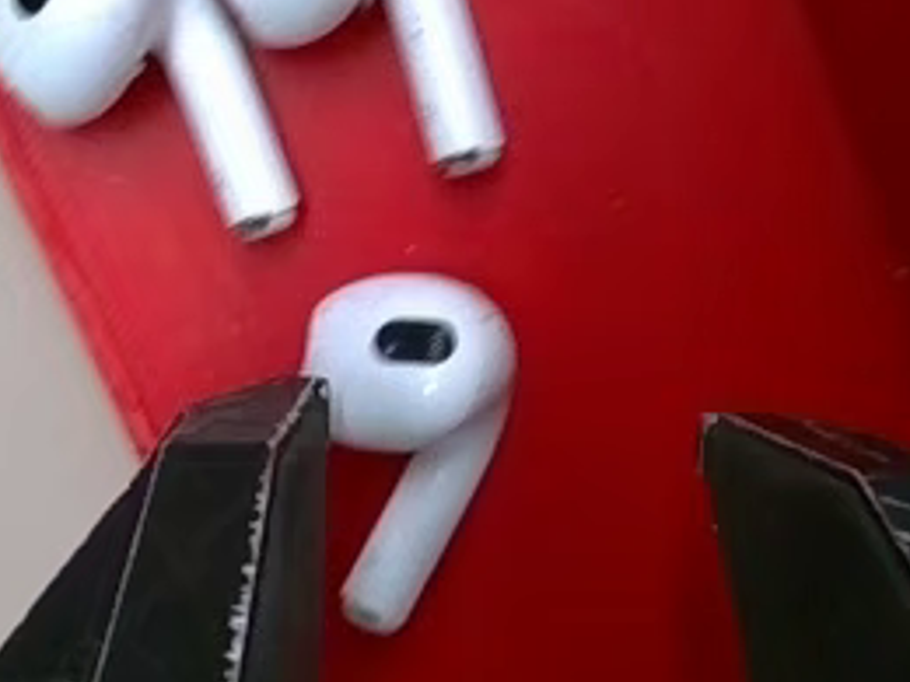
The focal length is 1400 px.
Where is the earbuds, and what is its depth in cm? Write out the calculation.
Position in the image: (400, 393)
Edges: (396, 272), (442, 552)
Size in pixels = sqrt((442 - 396)^2 + (552 - 272)^2) = 284 px
True size ≈ 2.4 cm
Distance from the camera = focal length * true size / size in pixels = 1400 * 2.4 / 284 = 11.8 cm
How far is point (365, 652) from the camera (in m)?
0.120
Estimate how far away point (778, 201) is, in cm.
12.8
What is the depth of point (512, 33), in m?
0.127
